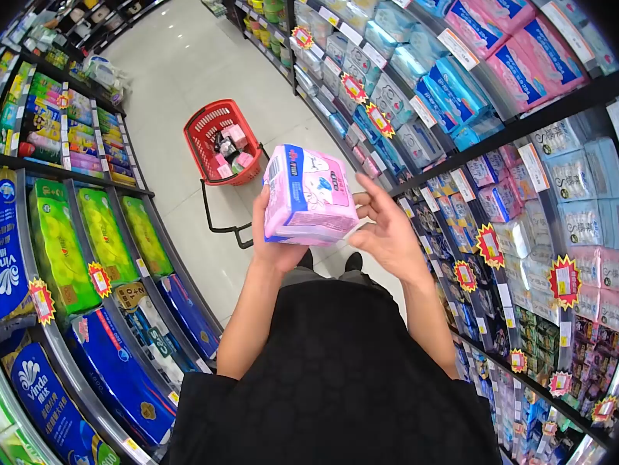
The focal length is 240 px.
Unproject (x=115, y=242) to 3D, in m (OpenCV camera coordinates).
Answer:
(-0.935, 0.029, 0.876)

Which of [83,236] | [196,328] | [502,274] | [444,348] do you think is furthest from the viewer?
[196,328]

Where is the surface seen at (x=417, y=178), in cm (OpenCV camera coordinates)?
(40.2, -20.6, 81.2)

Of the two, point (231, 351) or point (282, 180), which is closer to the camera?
point (282, 180)

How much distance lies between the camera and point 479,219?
1.852 feet

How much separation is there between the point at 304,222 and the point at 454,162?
21.45 inches

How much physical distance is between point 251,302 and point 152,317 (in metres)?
0.875

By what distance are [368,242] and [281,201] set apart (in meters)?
0.103

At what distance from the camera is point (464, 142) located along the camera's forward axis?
0.482 m

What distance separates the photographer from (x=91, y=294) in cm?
58.3

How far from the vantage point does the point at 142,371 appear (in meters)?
0.600

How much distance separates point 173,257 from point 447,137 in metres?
1.516

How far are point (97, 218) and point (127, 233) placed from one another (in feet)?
0.705

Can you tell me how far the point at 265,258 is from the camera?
0.334m

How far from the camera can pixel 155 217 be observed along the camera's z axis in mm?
1357

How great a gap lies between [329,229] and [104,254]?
1.045 metres

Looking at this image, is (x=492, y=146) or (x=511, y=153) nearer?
(x=492, y=146)

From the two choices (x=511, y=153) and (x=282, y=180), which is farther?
(x=511, y=153)

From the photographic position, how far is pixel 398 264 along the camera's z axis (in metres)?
0.271

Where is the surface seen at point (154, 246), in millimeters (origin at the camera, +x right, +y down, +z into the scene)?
(-904, 68, 1181)

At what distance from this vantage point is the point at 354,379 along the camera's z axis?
9.38 inches

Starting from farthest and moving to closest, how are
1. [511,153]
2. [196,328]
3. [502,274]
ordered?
[196,328] > [502,274] > [511,153]

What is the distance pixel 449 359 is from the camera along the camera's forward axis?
0.969 ft
